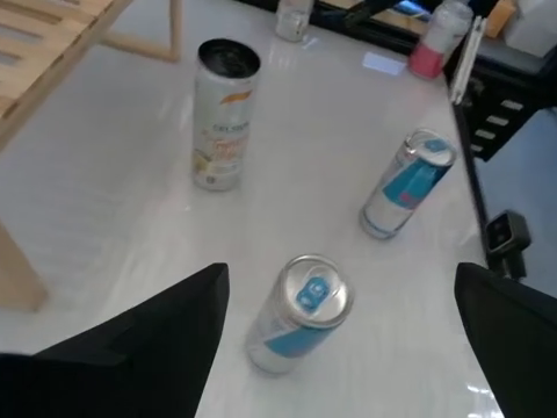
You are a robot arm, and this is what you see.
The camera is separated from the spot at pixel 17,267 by 277 mm.
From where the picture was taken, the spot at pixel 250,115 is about 357 mm away.
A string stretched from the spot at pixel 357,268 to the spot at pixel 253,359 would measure 156 mm.
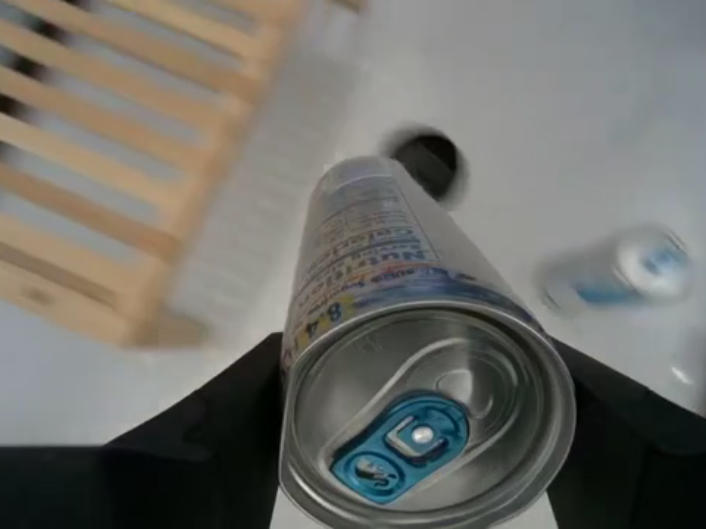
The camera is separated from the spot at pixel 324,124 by 469 mm.
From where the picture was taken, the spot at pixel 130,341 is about 260 mm away.
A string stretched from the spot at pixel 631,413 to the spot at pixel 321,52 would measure 482 mm.
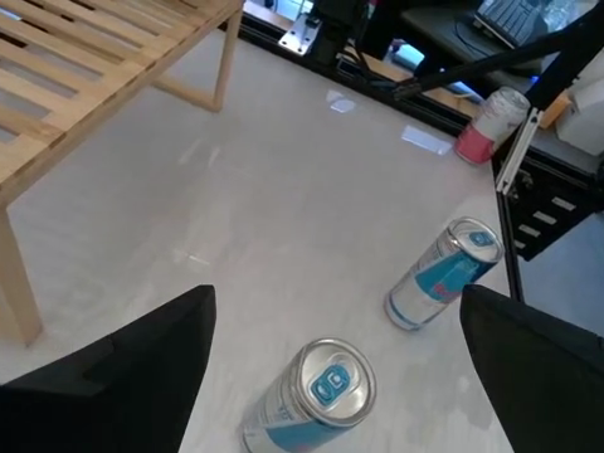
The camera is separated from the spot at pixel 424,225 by 566 mm.
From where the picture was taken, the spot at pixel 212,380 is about 339 mm away.
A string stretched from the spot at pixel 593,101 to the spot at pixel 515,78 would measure 2961 mm.
